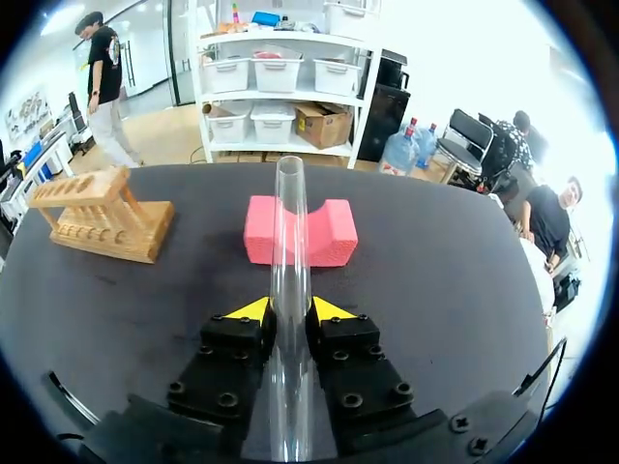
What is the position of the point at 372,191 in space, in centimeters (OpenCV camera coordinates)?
(9.4, -4.1, 24.0)

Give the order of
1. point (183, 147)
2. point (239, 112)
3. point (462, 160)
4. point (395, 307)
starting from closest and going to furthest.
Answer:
1. point (395, 307)
2. point (462, 160)
3. point (239, 112)
4. point (183, 147)

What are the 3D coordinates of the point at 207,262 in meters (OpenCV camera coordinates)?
(-0.077, 0.032, 0.163)

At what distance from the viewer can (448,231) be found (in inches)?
8.23

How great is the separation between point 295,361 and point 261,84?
1.338 m

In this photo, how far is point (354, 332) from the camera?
7.0 centimetres

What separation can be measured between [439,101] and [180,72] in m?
3.564

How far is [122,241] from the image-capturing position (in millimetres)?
145

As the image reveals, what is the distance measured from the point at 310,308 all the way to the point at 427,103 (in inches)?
84.61

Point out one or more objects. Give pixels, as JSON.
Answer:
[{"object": "clear glass test tube", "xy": [288, 289]}, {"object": "rack", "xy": [100, 214]}, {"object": "pink foam block", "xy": [301, 230]}]

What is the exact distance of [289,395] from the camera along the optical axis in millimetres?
76

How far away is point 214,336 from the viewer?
0.217ft

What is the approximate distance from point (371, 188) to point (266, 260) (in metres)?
0.162

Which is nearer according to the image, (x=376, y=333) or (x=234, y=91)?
(x=376, y=333)

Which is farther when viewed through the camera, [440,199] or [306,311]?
[440,199]

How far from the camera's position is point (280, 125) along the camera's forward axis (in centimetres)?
128.4

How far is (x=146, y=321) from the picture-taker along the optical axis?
0.120 metres

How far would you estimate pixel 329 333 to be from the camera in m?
0.070
